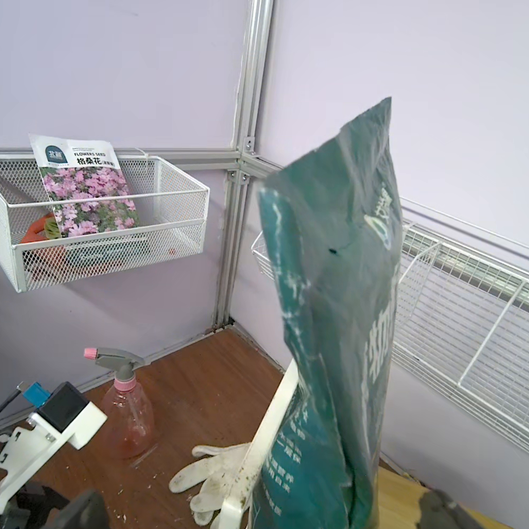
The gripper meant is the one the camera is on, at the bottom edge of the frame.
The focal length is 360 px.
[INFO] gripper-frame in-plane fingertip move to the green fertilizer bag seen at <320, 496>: right by 1.1 in, down by 2.4 in
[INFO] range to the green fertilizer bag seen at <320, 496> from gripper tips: 3.3 in
